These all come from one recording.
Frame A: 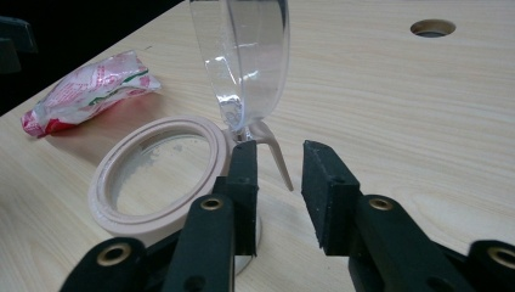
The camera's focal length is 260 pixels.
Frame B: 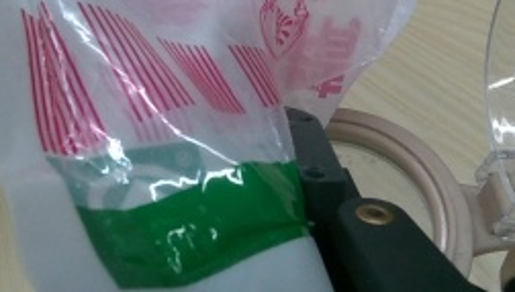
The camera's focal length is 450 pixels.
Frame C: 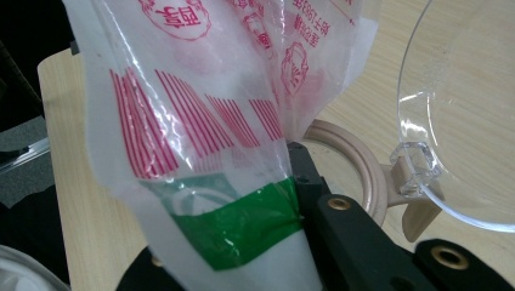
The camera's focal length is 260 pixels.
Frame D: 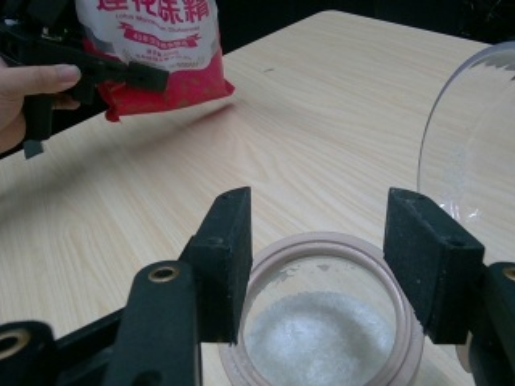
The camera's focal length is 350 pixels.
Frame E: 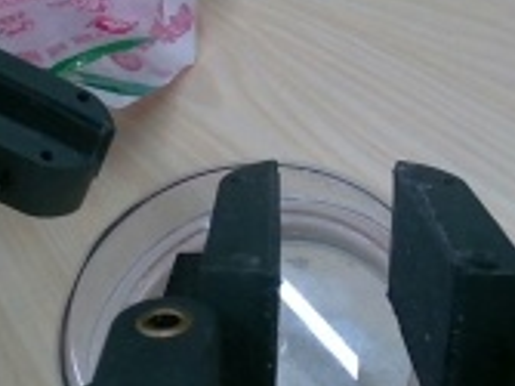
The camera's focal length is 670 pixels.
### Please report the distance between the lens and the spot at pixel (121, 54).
It's roughly 316 millimeters from the lens.

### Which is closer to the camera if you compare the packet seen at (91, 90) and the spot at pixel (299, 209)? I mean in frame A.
The closer one is the spot at pixel (299, 209).

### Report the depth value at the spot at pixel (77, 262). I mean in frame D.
That's 312 millimeters.

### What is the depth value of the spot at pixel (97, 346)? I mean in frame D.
It's about 68 millimeters away.

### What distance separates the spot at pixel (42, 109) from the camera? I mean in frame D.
Maybe 354 millimeters.

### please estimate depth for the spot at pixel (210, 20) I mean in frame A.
I'd say 137 millimeters.

